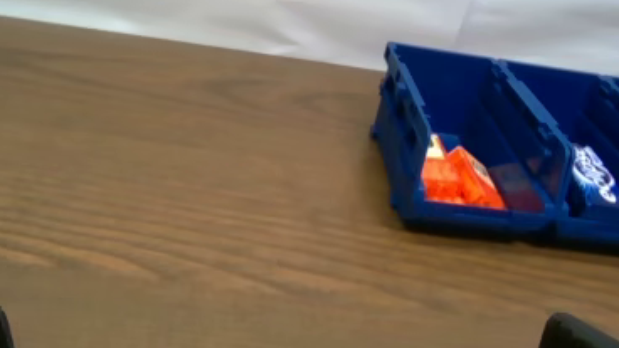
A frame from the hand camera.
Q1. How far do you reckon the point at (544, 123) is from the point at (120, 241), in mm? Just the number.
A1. 295

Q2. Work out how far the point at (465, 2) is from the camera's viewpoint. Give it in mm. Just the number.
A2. 568

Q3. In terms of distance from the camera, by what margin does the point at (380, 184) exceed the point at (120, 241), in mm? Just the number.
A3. 104

